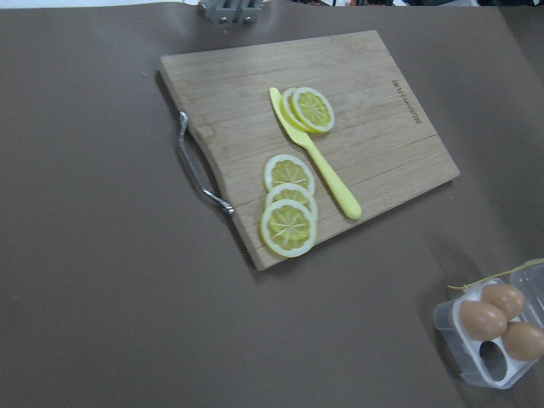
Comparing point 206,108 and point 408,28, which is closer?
point 206,108

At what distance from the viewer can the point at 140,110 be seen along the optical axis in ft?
1.285

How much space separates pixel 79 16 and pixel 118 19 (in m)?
0.038

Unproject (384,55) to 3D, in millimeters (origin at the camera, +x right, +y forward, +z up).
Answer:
(158, 557, 212)

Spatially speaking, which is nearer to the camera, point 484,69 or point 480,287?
point 480,287

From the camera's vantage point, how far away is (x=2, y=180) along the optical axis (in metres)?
0.320

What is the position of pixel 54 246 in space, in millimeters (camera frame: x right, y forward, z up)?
(-176, 319, -32)

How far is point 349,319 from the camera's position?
40.5 centimetres

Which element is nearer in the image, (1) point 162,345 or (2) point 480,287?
(1) point 162,345

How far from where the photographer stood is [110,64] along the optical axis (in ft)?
1.301

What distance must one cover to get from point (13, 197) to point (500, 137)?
0.663m

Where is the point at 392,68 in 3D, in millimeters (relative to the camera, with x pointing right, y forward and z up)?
(168, 553, 193)

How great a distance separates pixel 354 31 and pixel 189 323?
46.6 centimetres

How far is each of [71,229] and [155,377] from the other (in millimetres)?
139

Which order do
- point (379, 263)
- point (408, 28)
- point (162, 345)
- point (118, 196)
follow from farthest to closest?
point (408, 28)
point (379, 263)
point (118, 196)
point (162, 345)

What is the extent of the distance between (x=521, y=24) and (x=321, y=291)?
768mm

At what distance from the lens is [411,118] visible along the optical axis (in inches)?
20.94

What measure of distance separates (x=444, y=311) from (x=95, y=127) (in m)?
0.410

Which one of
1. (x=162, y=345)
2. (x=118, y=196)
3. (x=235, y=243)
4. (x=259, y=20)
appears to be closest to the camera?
(x=162, y=345)

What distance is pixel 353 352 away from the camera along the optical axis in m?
0.394

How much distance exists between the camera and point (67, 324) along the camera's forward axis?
11.95 inches

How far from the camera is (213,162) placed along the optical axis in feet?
1.281

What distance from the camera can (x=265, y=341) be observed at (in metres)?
0.362
